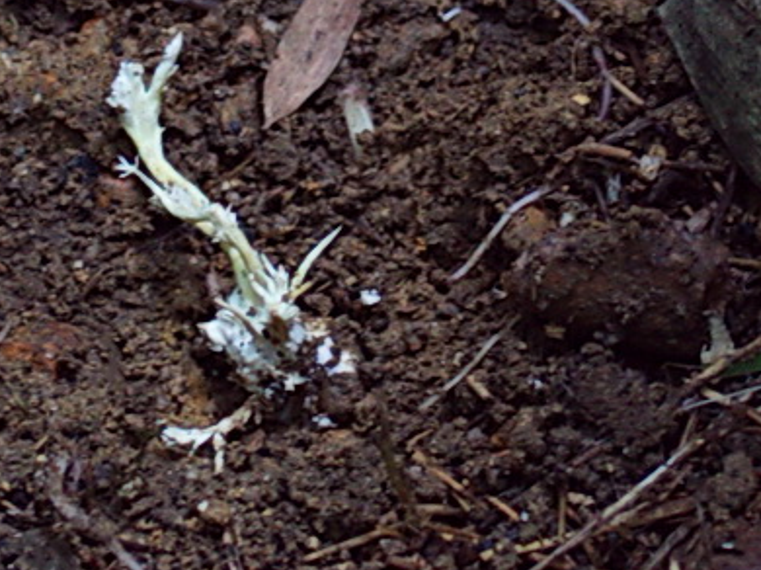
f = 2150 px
> How much distance separates the camera from the fungus stalk at <256, 276> (inches)? Format: JSON
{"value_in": 13.9}
